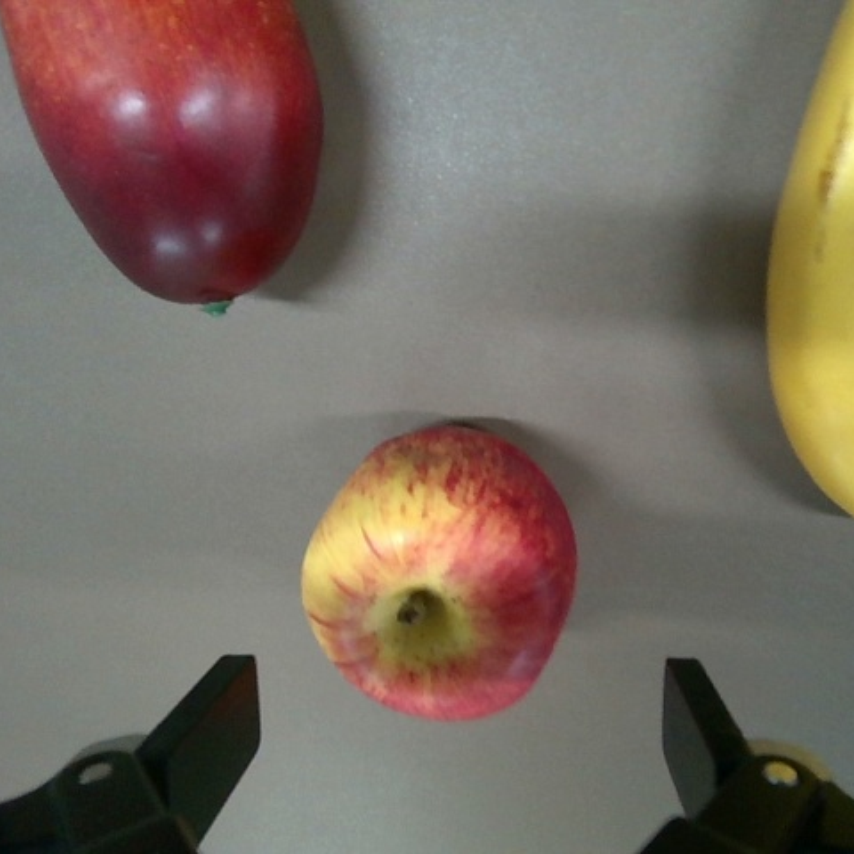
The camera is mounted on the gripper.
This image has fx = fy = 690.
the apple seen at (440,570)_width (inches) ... 2.6
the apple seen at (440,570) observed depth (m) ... 0.163
